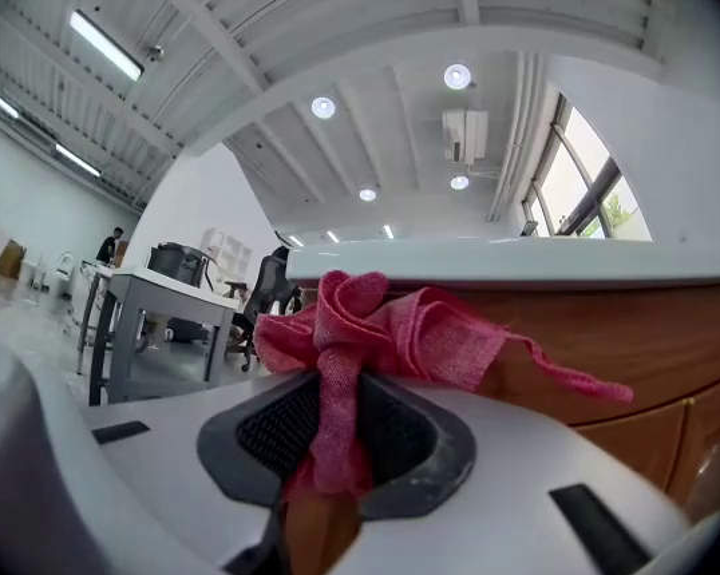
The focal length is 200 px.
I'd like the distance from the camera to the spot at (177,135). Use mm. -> 1672 mm.
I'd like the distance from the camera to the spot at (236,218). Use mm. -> 3353 mm.
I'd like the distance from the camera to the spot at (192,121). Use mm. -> 1510 mm.
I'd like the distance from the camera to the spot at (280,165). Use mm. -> 5635 mm.
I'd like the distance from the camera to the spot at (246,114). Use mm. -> 1395 mm.
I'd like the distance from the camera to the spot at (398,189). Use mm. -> 6497 mm.
